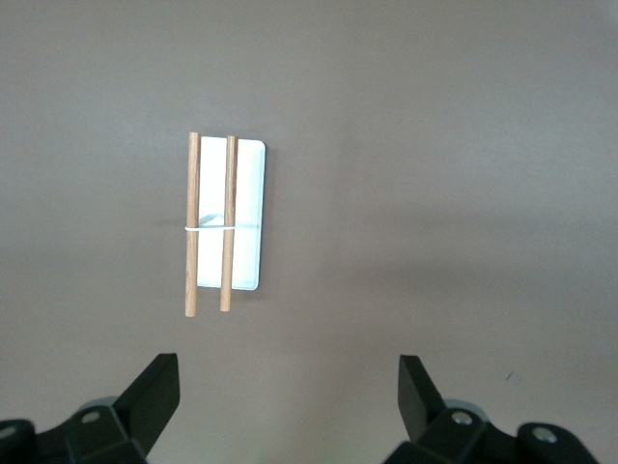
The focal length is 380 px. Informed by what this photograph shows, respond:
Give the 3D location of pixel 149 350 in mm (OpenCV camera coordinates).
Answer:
(-284, 199, 649)

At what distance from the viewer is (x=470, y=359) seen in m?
0.646

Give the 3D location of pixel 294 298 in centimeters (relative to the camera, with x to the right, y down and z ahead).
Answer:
(-3.0, 10.4, 63.1)

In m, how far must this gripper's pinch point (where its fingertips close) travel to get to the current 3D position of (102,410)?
0.076

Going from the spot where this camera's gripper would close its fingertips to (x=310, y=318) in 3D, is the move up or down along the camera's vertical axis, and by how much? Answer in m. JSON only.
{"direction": "down", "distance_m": 0.077}

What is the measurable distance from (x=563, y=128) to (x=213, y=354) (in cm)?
68.1

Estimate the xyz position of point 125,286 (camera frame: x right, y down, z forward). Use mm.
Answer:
(-317, 85, 631)

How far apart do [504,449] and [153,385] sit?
0.111 metres

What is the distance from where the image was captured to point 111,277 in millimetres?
629

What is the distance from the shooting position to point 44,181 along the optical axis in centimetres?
60.3

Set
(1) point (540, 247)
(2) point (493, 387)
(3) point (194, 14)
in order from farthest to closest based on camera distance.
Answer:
(2) point (493, 387)
(1) point (540, 247)
(3) point (194, 14)

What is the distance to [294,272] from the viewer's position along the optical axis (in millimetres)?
623

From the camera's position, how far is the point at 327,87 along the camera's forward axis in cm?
57.6

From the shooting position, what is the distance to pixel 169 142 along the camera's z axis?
591mm

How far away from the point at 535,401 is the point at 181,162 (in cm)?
73.4

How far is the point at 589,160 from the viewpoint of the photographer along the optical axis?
0.590 metres

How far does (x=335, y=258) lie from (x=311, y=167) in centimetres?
15.3

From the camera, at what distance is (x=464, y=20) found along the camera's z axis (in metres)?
0.558

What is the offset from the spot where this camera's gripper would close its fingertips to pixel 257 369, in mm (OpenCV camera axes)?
(-85, 171, 489)

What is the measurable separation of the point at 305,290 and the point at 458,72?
16.51 inches

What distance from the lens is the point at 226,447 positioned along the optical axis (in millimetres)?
678

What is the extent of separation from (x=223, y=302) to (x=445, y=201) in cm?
37.9

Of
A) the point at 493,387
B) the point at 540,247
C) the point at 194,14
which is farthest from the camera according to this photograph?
the point at 493,387

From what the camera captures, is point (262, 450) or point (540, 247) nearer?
point (540, 247)

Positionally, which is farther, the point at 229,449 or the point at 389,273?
the point at 229,449

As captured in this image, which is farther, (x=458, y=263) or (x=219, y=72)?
(x=458, y=263)

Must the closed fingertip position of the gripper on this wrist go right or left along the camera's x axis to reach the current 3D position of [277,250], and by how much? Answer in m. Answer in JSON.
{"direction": "left", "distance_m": 0.046}
